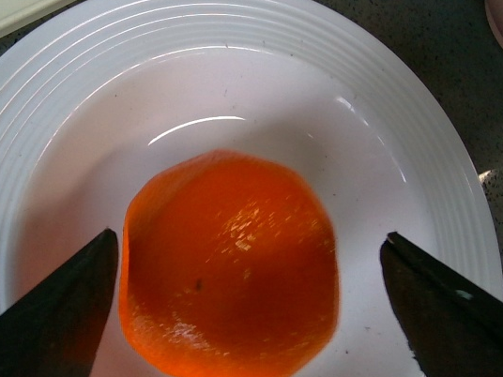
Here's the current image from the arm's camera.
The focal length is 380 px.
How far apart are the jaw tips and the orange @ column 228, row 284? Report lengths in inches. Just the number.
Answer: 0.5
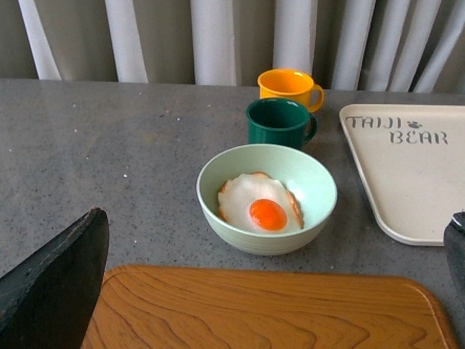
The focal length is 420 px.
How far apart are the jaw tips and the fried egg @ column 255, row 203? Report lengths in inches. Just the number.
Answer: 12.4
